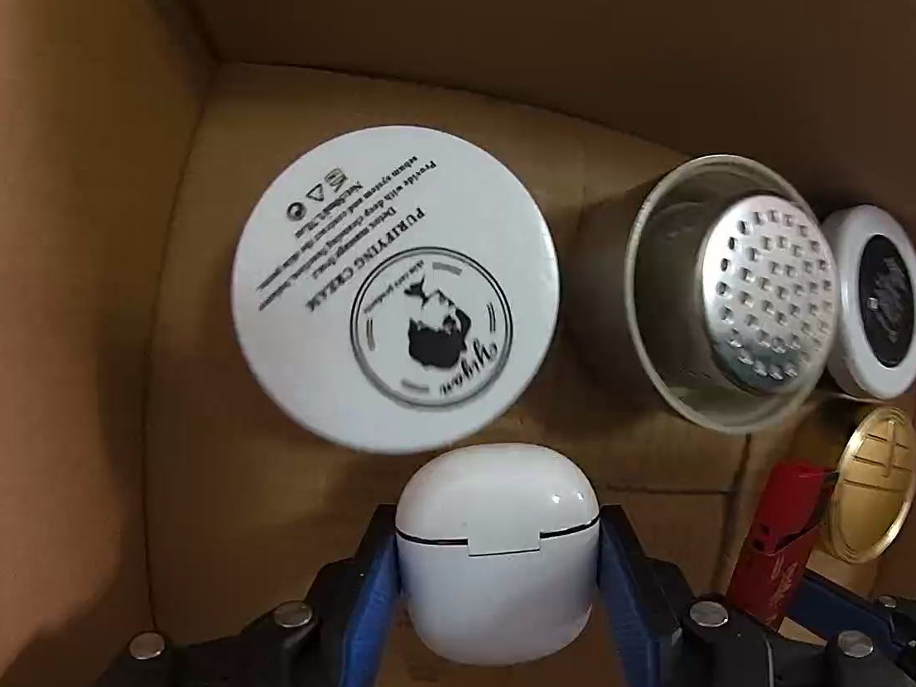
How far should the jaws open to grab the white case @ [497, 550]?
Somewhere near 4.0cm.
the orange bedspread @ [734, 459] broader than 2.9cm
There isn't an orange bedspread in this view.
